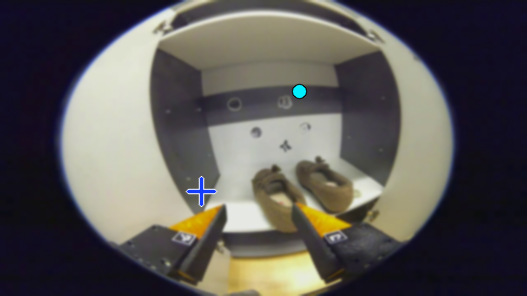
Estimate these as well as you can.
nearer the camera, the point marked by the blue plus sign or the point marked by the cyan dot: The point marked by the blue plus sign
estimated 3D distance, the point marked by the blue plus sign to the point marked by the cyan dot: 45.2 cm
